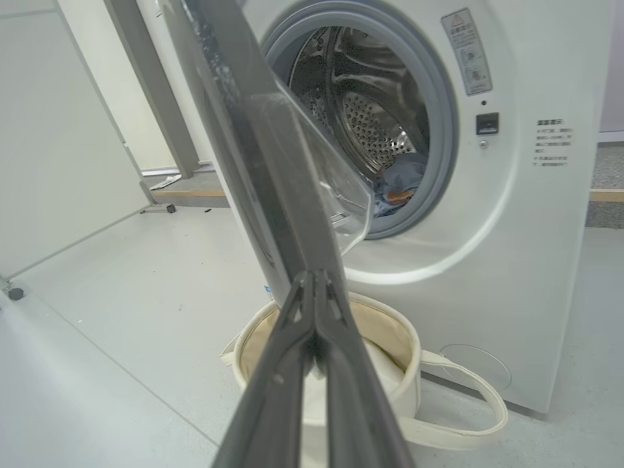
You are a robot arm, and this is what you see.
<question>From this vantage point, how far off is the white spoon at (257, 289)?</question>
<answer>I don't see any white spoon in this image.</answer>
<question>Where in the image can you see the clothes?</question>
<answer>(399, 185)</answer>
<question>Which is closer to the camera if you compare the spot at pixel (0, 181) and the washing machine at (525, 259)?</question>
<answer>The washing machine at (525, 259).</answer>
